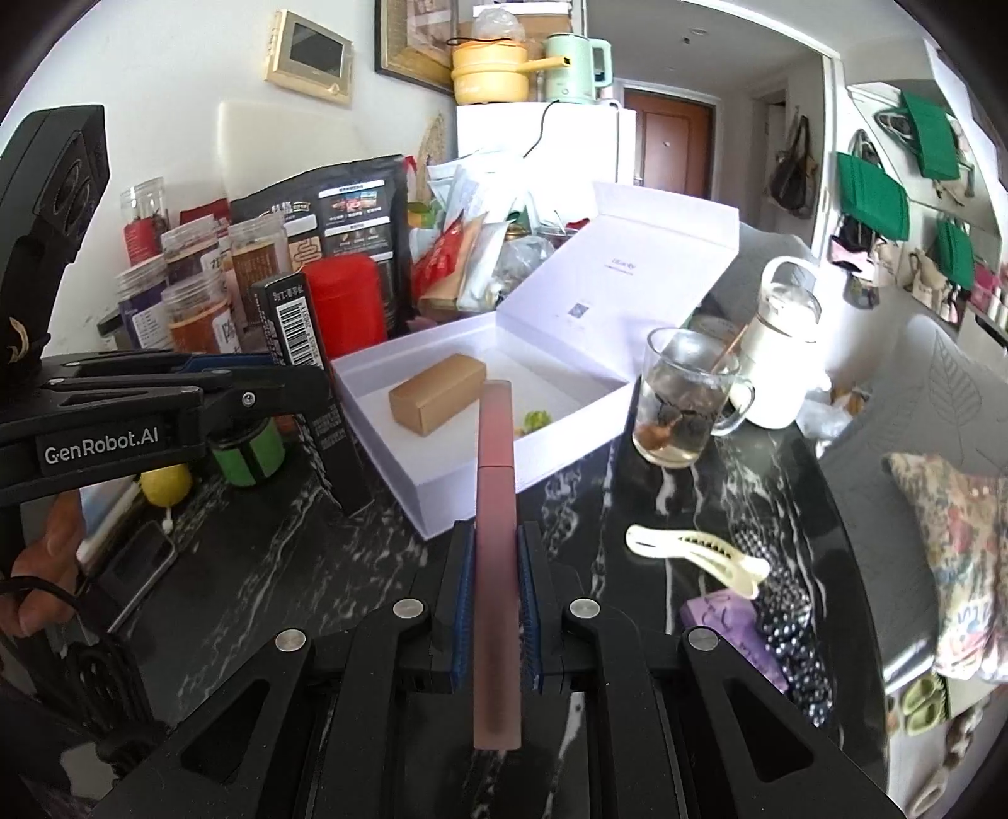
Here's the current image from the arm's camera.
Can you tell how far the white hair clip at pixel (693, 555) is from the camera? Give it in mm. approximately 244 mm
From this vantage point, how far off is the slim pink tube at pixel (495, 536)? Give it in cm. approximately 11.6 cm
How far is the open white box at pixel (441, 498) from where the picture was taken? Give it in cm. approximately 26.9 cm
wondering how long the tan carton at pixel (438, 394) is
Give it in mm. approximately 110 mm
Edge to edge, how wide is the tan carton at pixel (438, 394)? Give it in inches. approximately 2.2 in
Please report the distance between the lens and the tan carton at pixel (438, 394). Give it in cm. approximately 36.4 cm
